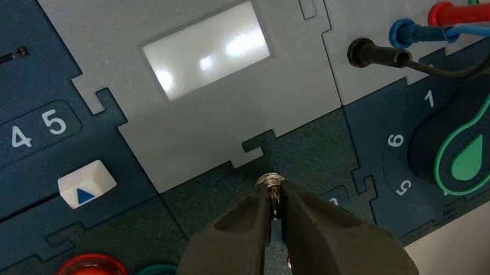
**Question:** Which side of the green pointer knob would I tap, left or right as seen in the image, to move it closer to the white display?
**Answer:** right

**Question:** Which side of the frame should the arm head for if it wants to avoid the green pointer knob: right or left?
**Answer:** left

